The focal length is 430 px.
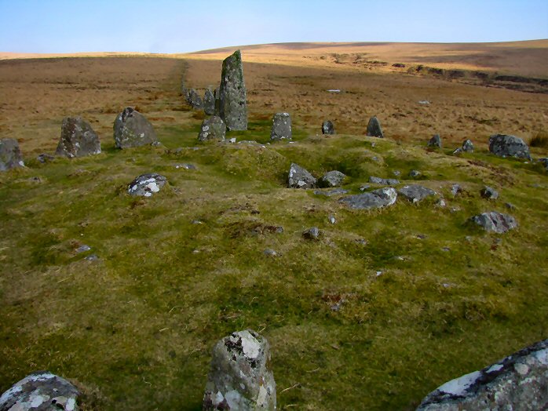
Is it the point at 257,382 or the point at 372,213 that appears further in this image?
the point at 372,213

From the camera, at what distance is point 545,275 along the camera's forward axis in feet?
38.3

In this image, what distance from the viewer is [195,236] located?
1287 centimetres

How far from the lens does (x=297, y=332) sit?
9055mm

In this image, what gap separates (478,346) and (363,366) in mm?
2577

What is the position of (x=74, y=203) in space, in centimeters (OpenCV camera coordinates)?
(-719, -7, 1559)

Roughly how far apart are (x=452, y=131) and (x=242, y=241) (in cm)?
2741

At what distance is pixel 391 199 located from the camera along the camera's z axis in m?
14.8

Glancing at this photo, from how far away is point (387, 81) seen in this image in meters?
76.2

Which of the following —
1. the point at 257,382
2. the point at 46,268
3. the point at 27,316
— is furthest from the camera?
the point at 46,268

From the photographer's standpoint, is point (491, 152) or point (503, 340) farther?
point (491, 152)

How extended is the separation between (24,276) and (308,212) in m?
8.32

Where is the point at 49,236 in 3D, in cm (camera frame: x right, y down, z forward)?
(-687, 95, 1324)

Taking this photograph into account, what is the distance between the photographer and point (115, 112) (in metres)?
38.7

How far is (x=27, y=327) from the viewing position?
30.1ft

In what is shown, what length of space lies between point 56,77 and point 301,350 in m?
77.9

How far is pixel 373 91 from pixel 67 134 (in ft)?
156

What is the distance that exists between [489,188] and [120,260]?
12913 millimetres

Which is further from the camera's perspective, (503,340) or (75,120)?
(75,120)

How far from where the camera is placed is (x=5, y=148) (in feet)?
65.8

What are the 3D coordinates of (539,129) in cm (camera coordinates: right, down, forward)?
(2174, -626, 3544)

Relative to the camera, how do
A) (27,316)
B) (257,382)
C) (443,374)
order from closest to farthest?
(257,382) < (443,374) < (27,316)

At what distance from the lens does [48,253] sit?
39.5ft
